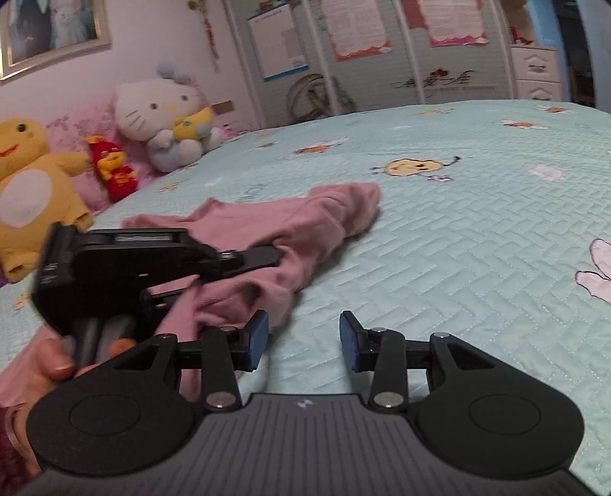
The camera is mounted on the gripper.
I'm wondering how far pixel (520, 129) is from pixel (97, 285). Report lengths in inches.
About 29.6 in apart.
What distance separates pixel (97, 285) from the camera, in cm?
I'd estimate 14.9 cm.
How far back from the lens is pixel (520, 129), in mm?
Close to 461 mm.
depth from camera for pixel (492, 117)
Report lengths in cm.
58.9 cm, roughly.
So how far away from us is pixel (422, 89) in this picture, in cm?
Around 169.3 cm.
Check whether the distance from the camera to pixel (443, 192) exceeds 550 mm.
no
